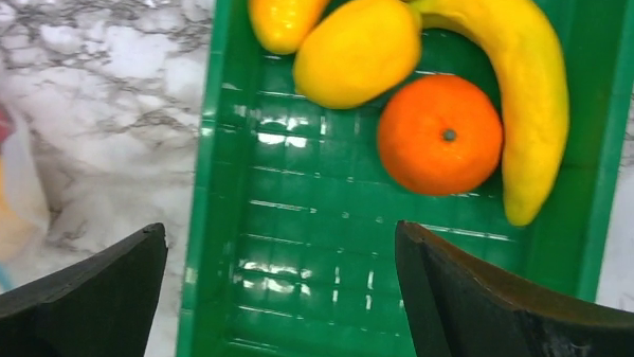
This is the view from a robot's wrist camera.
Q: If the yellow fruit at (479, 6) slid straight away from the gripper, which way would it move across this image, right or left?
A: Right
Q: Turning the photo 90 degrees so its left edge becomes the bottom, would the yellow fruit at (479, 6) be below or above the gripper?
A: Above
